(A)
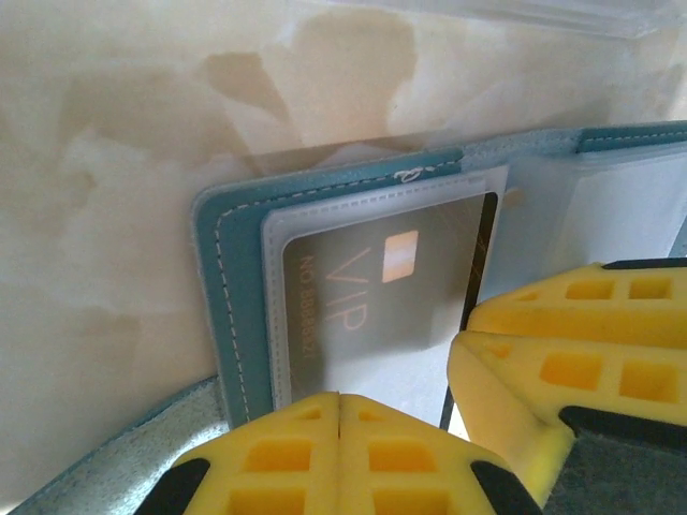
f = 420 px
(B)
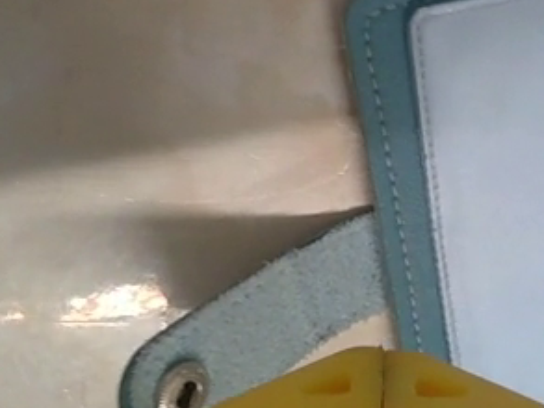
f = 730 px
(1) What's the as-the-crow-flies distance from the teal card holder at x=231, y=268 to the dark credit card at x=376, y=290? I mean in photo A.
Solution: The distance is about 32 millimeters.
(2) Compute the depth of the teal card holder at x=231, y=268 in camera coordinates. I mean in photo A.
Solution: Its depth is about 75 millimeters.
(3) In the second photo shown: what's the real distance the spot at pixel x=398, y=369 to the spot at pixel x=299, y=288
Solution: It comes to 52 millimeters.
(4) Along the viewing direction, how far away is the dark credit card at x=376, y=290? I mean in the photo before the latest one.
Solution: It's roughly 91 millimeters from the lens.
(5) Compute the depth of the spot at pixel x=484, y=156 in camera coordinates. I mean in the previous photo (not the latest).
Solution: Estimated at 94 millimeters.
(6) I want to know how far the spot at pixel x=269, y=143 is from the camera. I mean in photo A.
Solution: It's roughly 73 millimeters from the lens.
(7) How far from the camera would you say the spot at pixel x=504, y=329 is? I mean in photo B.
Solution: 145 millimeters from the camera.
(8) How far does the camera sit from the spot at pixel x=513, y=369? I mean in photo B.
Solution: Close to 149 millimeters.
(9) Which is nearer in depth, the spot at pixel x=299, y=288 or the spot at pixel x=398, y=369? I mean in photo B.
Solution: the spot at pixel x=398, y=369
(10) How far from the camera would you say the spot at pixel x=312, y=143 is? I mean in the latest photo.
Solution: Its depth is about 133 millimeters.
